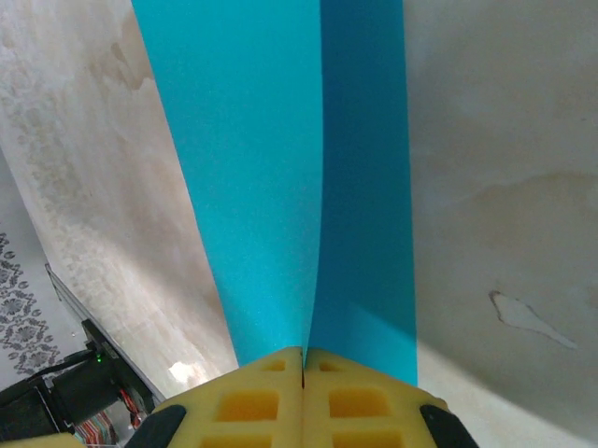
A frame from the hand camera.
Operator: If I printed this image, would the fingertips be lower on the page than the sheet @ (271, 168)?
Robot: Yes.
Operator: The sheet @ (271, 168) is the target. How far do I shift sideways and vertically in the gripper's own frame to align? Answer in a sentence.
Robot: To line the gripper up with the sheet @ (271, 168) in its own frame, it should move 0.9 cm to the left and 4.1 cm up.
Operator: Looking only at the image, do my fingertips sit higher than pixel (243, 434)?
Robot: Yes.
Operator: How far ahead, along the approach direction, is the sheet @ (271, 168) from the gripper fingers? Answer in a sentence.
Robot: In the pointing direction, the distance still to close between the jaws and the sheet @ (271, 168) is 3.5 cm.
